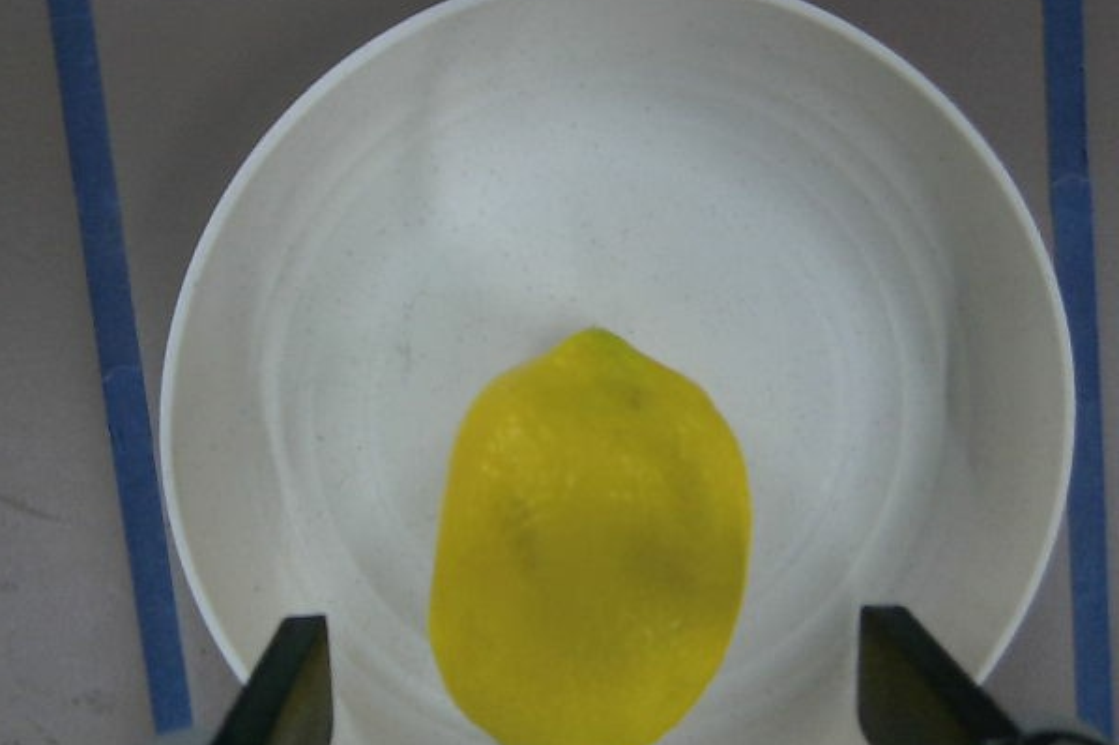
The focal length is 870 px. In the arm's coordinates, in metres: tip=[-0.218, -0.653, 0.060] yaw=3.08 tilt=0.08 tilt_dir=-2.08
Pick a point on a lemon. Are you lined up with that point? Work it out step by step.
Lemon: pixel (592, 549)
Where the gripper would land: (588, 632)
Offset right in the image ≈ 0.000 m
Offset up in the image ≈ 0.018 m
Image right, in the arm's axes = (cos(yaw), sin(yaw)) = (cos(3.08), sin(3.08)) = (-0.998, 0.062)
Image up, in the arm's axes = (-sin(yaw), cos(yaw)) = (-0.062, -0.998)
Move = offset right × image right + offset up × image up = 0.000 × (-0.998, 0.062) + 0.018 × (-0.062, -0.998) = (-0.001, -0.018) m
New position = tip + move = (-0.218, -0.653) + (-0.001, -0.018) = (-0.219, -0.671) m
Distance to move = √((-0.001)² + (-0.018)²) = 0.018 m
Lined up (within 0.02 m)? 0.018 < 0.02, so yes
